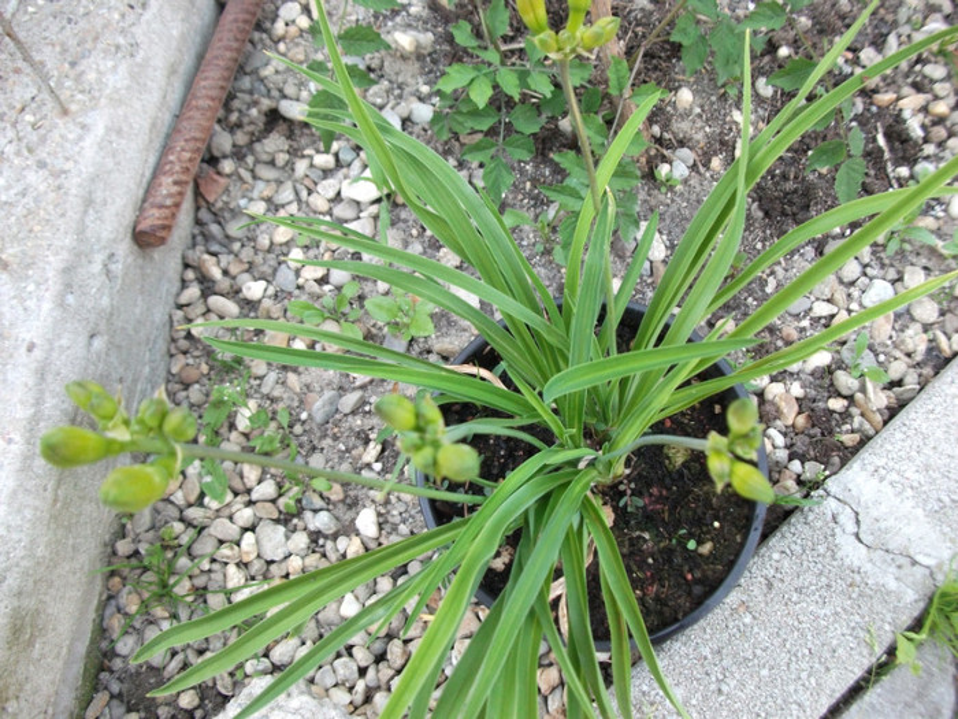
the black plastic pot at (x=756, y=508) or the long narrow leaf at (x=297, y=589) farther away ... black plastic pot
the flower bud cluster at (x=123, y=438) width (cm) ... 6.1
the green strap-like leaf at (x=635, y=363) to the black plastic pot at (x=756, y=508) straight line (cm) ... 21.7
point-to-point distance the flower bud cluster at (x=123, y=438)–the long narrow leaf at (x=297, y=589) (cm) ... 19.4
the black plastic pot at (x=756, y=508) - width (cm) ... 22.0
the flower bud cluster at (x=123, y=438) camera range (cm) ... 45.7
